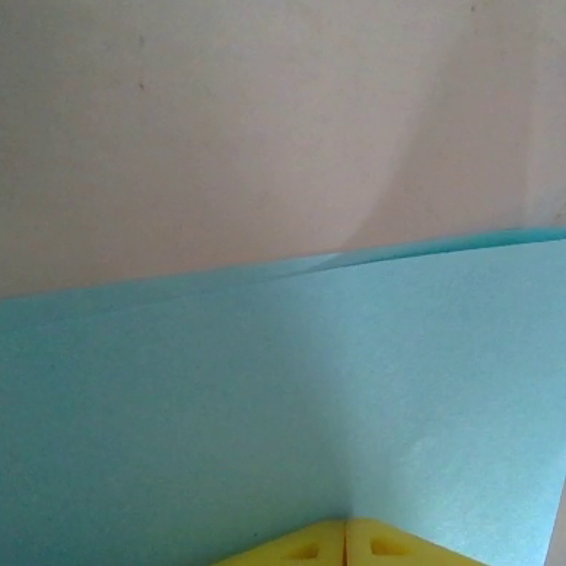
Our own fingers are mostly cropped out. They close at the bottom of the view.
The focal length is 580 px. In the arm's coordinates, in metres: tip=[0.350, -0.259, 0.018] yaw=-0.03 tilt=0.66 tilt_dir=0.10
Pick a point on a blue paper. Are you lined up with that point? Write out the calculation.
Blue paper: pixel (149, 441)
Where the gripper would land, going straight down: (341, 547)
Error right in the picture: about -0.028 m
Error up in the picture: about 0.030 m
Picture right, in the arm's axes = (cos(yaw), sin(yaw)) = (cos(-0.03), sin(-0.03)) = (1.000, -0.030)
Picture up, in the arm's axes = (-sin(yaw), cos(yaw)) = (0.030, 1.000)
Move = error right * picture right + error up * picture up = -0.028 * (1.000, -0.030) + 0.030 * (0.030, 1.000) = (-0.027, 0.031) m
New position = tip + move = (0.350, -0.259) + (-0.027, 0.031) = (0.323, -0.228) m
Distance to move = sqrt((-0.027)^2 + 0.031^2) = 0.041 m
Lined up (within 0.02 m)? 0.041 >= 0.02, so no
